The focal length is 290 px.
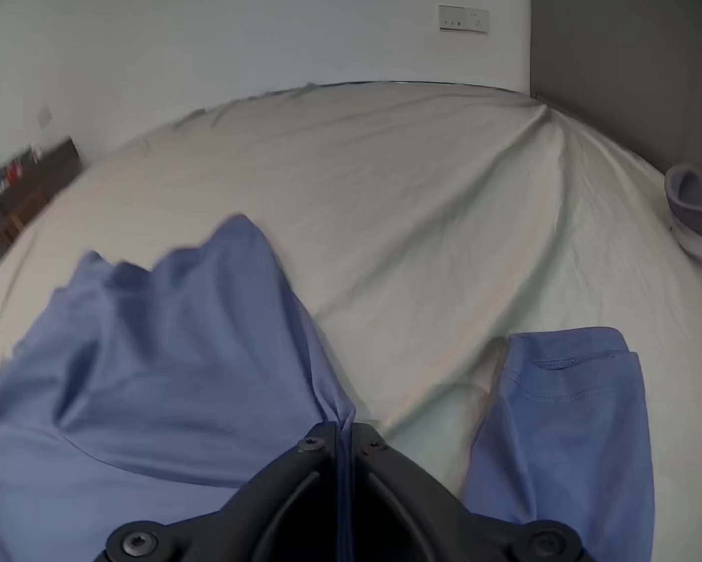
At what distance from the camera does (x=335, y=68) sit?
0.86 m

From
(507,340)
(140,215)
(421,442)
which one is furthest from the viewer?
(140,215)

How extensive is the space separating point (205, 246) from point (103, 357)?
0.13 m

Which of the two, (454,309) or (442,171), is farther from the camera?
(442,171)

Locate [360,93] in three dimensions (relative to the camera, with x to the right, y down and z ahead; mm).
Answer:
(27, -511, 675)

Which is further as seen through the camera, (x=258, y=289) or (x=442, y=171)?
(x=442, y=171)

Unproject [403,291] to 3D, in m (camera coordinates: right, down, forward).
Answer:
(0.031, 0.006, 0.170)

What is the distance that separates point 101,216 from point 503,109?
82.7 centimetres

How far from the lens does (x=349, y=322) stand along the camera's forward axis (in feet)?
0.53

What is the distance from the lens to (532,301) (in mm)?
152

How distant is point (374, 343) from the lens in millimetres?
149

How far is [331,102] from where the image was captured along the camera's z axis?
62.0 cm

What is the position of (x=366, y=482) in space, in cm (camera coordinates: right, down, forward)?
(0.5, 5.8, 6.9)

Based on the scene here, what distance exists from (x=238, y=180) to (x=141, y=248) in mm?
145

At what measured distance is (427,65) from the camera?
0.82m

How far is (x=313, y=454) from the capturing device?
0.08 m

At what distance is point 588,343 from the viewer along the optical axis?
0.413ft

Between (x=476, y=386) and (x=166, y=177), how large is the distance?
54.3 cm

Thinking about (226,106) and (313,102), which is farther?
(226,106)

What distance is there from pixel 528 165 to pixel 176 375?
0.40 metres

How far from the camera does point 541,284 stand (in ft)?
0.52

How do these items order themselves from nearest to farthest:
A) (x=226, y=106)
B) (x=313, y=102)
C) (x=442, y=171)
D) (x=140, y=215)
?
(x=442, y=171) < (x=140, y=215) < (x=313, y=102) < (x=226, y=106)

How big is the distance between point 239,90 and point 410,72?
0.65 meters
